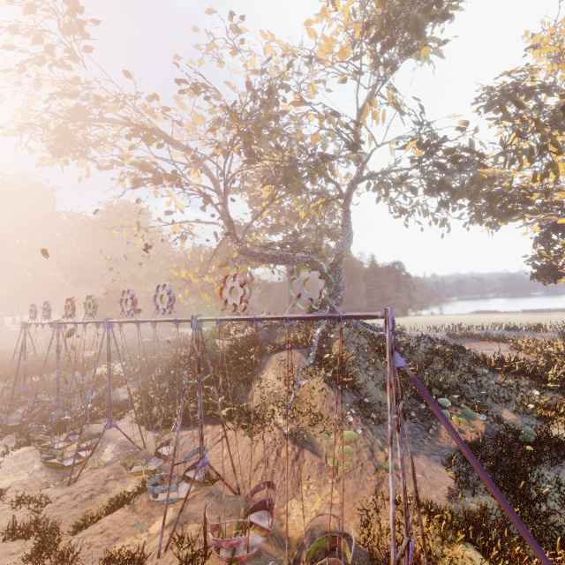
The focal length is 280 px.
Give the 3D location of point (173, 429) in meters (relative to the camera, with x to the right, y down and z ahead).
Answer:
(-4.94, 6.65, 12.79)

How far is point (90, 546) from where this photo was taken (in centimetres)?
781

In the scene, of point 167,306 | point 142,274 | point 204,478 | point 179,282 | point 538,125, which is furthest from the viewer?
point 179,282

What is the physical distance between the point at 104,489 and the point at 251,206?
44.4 m

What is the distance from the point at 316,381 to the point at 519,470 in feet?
27.0

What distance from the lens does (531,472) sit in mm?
9828

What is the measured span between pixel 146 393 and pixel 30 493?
27.2 ft

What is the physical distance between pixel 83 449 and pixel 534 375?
24.0 m

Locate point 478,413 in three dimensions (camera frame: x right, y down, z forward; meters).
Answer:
(9.26, 6.18, 13.31)

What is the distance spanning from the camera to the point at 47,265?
204ft

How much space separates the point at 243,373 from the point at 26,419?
13.9 metres

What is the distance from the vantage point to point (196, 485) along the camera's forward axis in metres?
10.4

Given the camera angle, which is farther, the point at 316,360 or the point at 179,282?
the point at 179,282

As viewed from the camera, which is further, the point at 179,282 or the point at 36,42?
the point at 179,282

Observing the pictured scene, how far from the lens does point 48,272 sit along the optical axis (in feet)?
210

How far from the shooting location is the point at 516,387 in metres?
15.6

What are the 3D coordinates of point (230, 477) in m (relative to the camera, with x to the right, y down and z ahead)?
(-2.12, 7.98, 11.58)

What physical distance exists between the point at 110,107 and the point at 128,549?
21.2 metres

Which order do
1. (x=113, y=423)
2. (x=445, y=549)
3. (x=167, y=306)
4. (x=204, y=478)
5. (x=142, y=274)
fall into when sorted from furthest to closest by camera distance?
(x=142, y=274) > (x=113, y=423) > (x=204, y=478) > (x=167, y=306) > (x=445, y=549)

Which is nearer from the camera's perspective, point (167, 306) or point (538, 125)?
point (167, 306)

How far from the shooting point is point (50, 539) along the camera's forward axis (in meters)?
8.01

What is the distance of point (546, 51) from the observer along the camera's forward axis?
25297mm

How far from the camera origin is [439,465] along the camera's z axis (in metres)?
11.4
